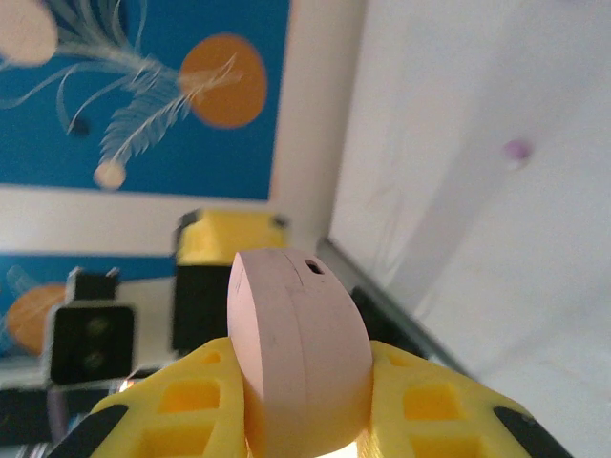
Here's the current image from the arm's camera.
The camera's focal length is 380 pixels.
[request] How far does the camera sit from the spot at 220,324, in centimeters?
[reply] 20.4 centimeters
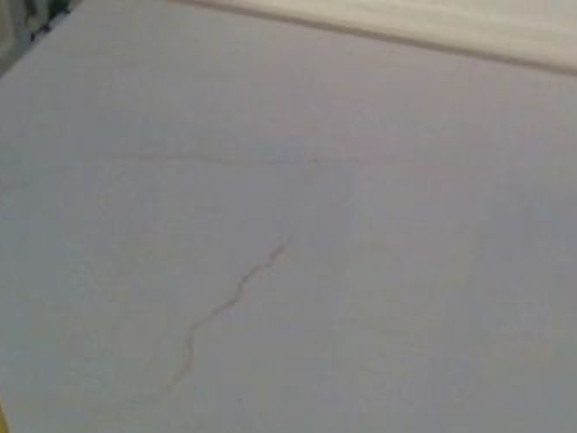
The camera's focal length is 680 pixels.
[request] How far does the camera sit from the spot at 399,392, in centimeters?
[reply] 28.4 centimeters
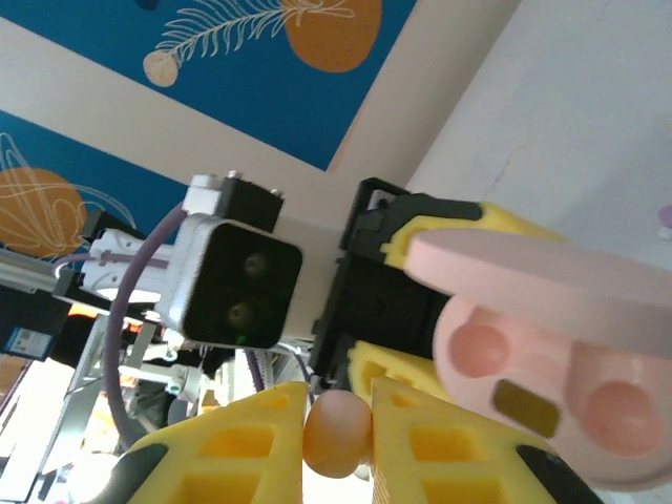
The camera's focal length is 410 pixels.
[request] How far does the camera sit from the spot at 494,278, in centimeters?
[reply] 7.1 centimeters
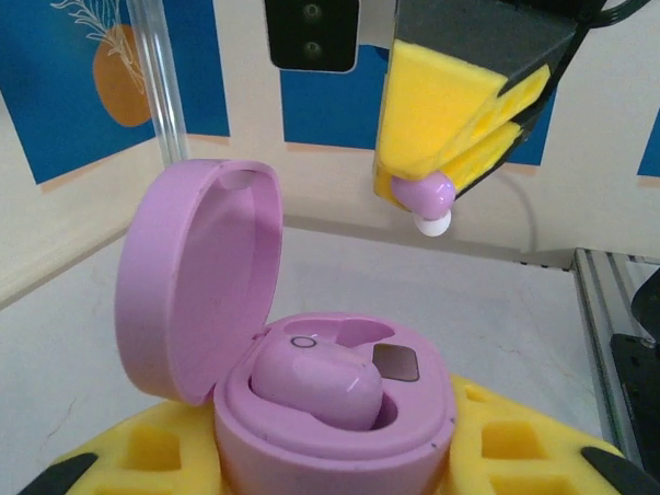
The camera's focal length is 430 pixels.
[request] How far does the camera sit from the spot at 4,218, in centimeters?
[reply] 57.0 centimeters
